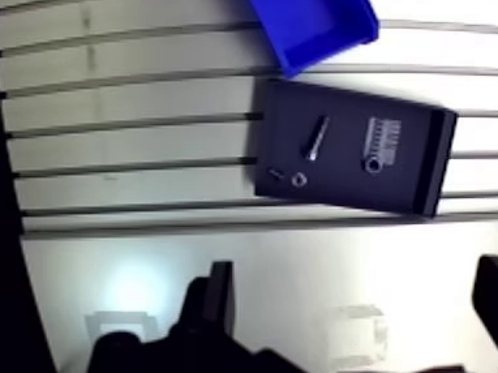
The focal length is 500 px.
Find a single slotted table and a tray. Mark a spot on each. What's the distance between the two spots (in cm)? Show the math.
Single slotted table: at (110, 91), depth ≈ 52.6 cm
Tray: at (432, 158), depth ≈ 53.7 cm
Difference in the image plane ≈ 36.6 cm
Depth difference = 53.7 − 52.6 = 1.1 cm
Distance = √(difference in the image plane² + depth difference²) = √(36.6² + 1.1²) = 36.6 cm
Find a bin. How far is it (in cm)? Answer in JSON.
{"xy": [307, 9], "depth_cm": 49.8}
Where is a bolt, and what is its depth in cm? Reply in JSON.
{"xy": [314, 136], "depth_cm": 53.8}
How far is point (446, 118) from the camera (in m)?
0.52
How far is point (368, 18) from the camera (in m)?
0.45
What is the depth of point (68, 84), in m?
0.53
